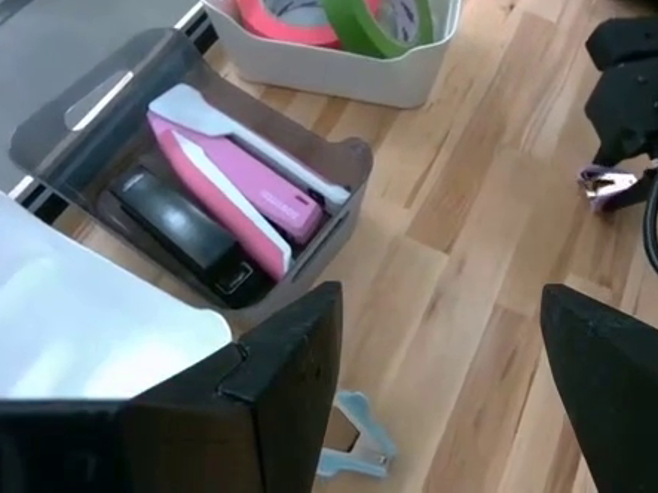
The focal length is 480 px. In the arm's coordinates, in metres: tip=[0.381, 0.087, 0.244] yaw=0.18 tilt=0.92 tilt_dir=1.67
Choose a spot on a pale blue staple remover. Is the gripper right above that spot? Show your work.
Pale blue staple remover: at (373, 446)
Where the gripper would land: (380, 452)
Offset right in the picture ≈ -0.005 m
Offset up in the picture ≈ 0.004 m
Picture right, in the arm's axes = (cos(yaw), sin(yaw)) = (cos(0.18), sin(0.18)) = (0.984, 0.179)
Picture up, in the arm's axes = (-sin(yaw), cos(yaw)) = (-0.179, 0.984)
Move = offset right × picture right + offset up × picture up = -0.005 × (0.984, 0.179) + 0.004 × (-0.179, 0.984) = (-0.006, 0.003) m
Goal = tip + move = (0.381, 0.087) + (-0.006, 0.003) = (0.375, 0.090) m
Length of the move = √((-0.006)² + 0.003²) = 0.007 m
Lined up (within 0.02 m)? 0.007 < 0.02, so yes
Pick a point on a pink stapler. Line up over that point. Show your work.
Pink stapler: at (241, 181)
Where the gripper would land: (380, 452)
Offset right in the picture ≈ -0.106 m
Offset up in the picture ≈ 0.172 m
Picture right, in the arm's axes = (cos(yaw), sin(yaw)) = (cos(0.18), sin(0.18)) = (0.984, 0.179)
Picture up, in the arm's axes = (-sin(yaw), cos(yaw)) = (-0.179, 0.984)
Move = offset right × picture right + offset up × picture up = -0.106 × (0.984, 0.179) + 0.172 × (-0.179, 0.984) = (-0.135, 0.150) m
Goal = tip + move = (0.381, 0.087) + (-0.135, 0.150) = (0.246, 0.237) m
Length of the move = √((-0.135)² + 0.150²) = 0.202 m
Lined up already (within 0.02 m)? 0.202 ≥ 0.02, so no
